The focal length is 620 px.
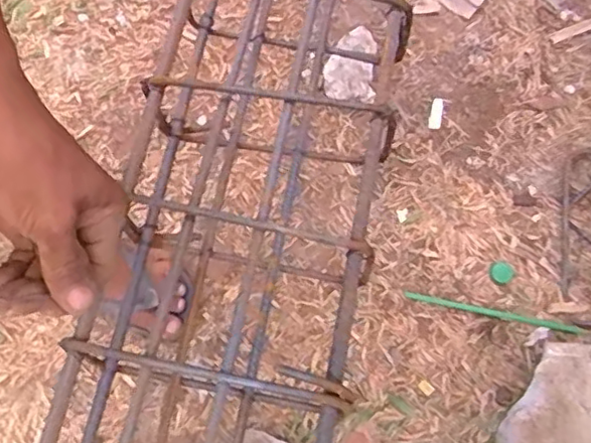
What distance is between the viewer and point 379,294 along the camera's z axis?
819 mm

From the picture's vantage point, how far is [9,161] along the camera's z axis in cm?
29.5

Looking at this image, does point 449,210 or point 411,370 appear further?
point 449,210

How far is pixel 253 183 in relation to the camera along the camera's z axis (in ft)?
2.840

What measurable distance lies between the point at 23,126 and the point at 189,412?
21.42 inches

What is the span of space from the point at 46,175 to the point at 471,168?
0.676m

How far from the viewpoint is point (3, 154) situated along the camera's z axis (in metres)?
0.294

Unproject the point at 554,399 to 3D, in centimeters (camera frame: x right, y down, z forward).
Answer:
(29.1, 20.0, 69.4)

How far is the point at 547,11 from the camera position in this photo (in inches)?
37.37

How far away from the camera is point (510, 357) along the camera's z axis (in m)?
0.777

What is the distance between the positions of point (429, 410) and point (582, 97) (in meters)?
0.513

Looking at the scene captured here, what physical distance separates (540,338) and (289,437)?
341 millimetres

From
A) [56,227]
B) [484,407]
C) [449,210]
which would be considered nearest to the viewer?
[56,227]

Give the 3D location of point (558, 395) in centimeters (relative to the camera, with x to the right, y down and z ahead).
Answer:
(29.6, 19.6, 69.5)

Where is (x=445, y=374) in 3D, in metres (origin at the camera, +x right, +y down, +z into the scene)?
(0.187, 0.190, 0.767)

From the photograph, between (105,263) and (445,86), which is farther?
(445,86)

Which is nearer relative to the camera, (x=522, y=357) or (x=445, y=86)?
(x=522, y=357)

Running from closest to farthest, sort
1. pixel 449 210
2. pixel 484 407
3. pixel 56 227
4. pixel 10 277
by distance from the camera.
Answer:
pixel 56 227 < pixel 10 277 < pixel 484 407 < pixel 449 210

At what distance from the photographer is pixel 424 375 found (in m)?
0.767

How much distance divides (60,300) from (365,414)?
505 millimetres

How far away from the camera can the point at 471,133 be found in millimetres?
885

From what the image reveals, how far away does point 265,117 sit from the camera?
903mm

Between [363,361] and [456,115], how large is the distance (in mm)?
382
